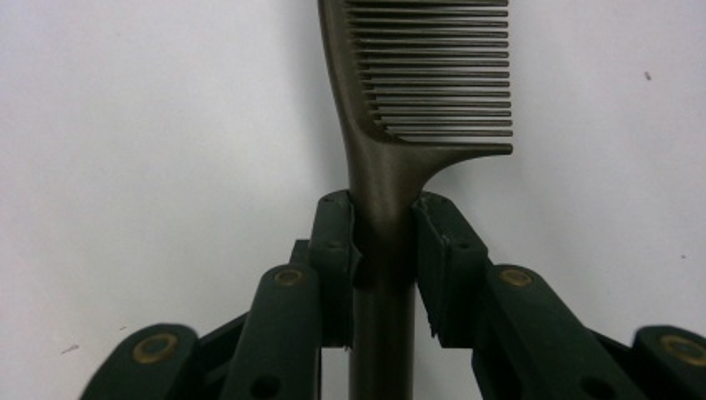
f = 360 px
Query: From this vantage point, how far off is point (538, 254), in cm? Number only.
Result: 13
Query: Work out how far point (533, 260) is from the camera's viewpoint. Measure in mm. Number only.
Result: 127
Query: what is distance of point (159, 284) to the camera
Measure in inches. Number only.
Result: 5
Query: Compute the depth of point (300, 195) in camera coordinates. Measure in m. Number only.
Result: 0.13
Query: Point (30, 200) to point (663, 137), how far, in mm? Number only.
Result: 221
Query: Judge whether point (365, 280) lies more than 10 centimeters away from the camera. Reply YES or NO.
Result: NO.
